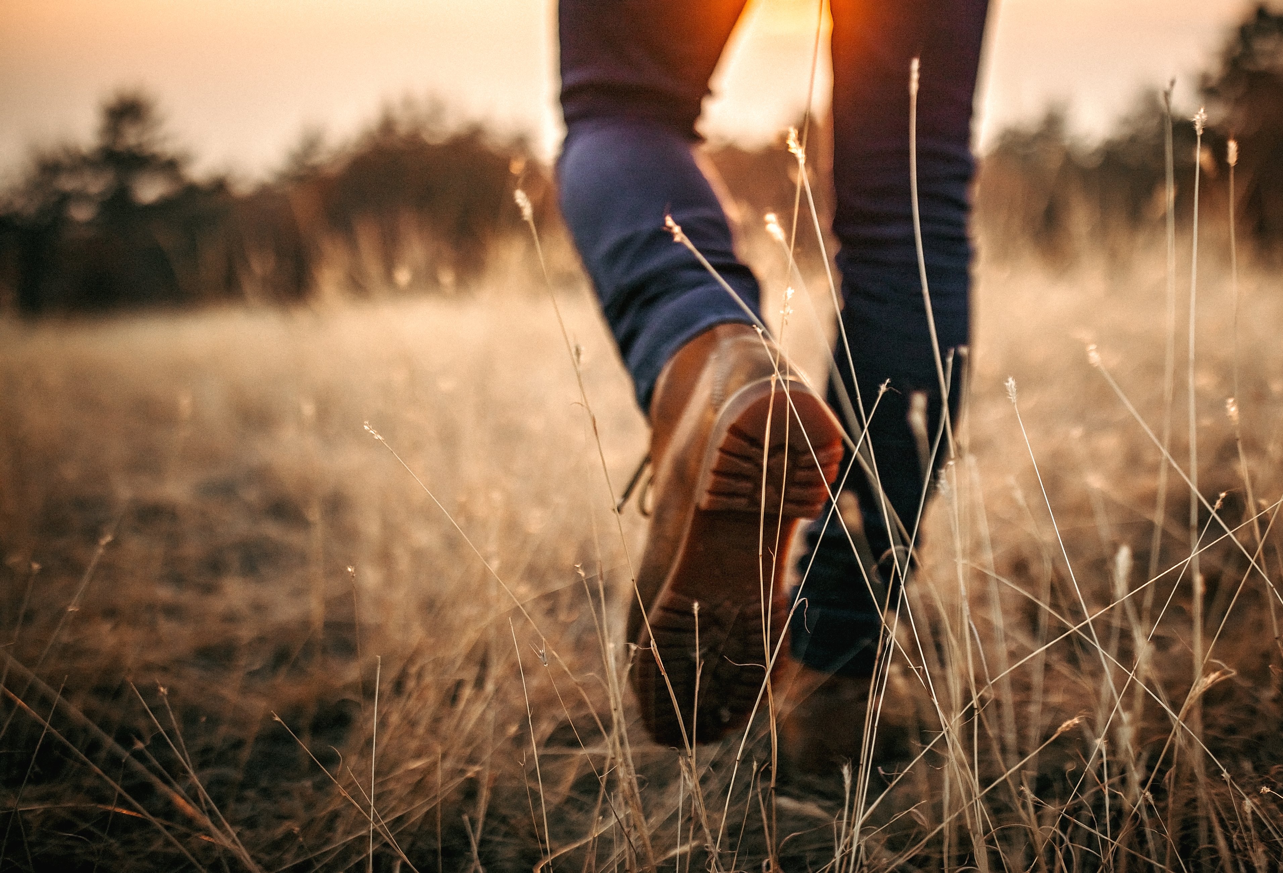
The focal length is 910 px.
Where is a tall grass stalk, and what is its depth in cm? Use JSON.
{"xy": [621, 536], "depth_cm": 55.0}
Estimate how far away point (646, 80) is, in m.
0.675
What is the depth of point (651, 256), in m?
0.653
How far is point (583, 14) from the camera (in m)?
0.652
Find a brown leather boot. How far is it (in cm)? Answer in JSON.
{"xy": [721, 528], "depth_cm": 58.9}
